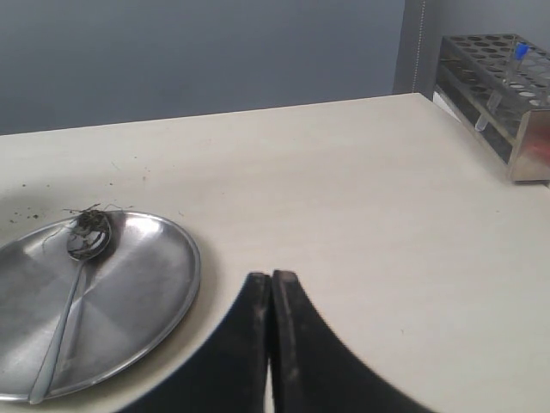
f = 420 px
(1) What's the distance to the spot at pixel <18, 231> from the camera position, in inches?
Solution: ~17.7 inches.
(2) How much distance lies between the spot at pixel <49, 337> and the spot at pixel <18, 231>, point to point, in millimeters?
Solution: ~166 millimeters.
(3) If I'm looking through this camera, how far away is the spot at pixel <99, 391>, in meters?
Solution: ~0.298 meters.
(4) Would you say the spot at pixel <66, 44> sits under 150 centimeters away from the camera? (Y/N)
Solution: Y.
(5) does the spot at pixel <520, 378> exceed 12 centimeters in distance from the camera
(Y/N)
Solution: Y.
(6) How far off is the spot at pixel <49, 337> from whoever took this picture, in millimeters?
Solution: ~332 millimeters.
